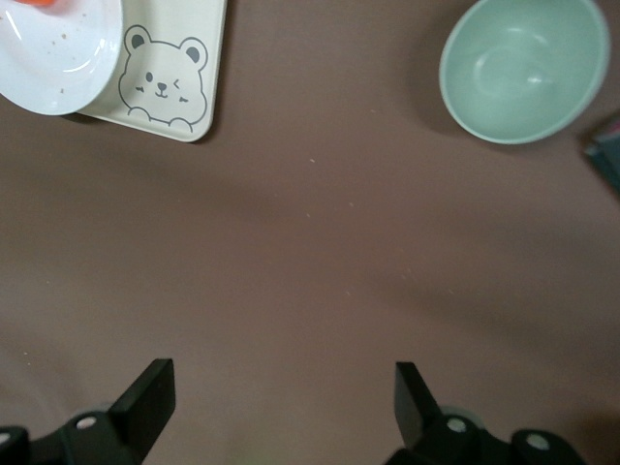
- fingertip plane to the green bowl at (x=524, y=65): 19 centimetres
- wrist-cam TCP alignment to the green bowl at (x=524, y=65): right 20 centimetres / up 19 centimetres
